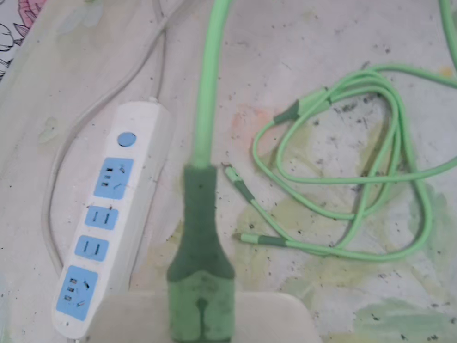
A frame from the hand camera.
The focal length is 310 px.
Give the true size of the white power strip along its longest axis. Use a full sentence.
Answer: The estimate for the length of the white power strip is 19.1cm.
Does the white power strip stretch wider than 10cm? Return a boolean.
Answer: false
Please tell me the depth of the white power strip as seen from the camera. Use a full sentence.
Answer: The depth at the white power strip is 24.5cm.
